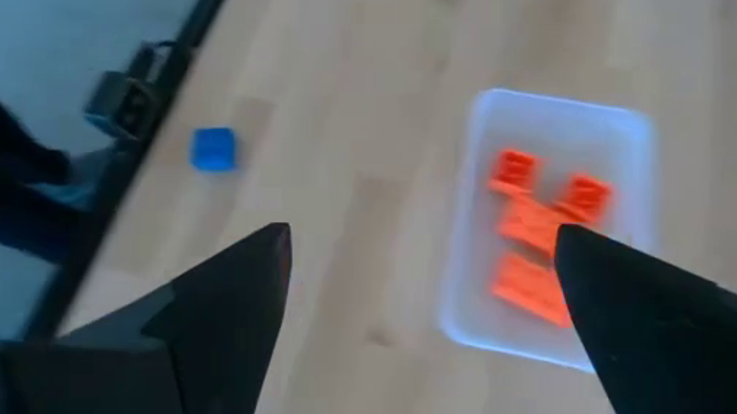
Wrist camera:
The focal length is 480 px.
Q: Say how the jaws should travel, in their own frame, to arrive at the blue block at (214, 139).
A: 5.8 inches left, 2.4 inches down and 11.4 inches forward
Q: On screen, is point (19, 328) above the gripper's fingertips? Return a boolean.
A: false
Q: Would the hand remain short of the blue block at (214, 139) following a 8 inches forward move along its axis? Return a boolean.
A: true
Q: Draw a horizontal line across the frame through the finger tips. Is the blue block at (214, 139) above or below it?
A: above
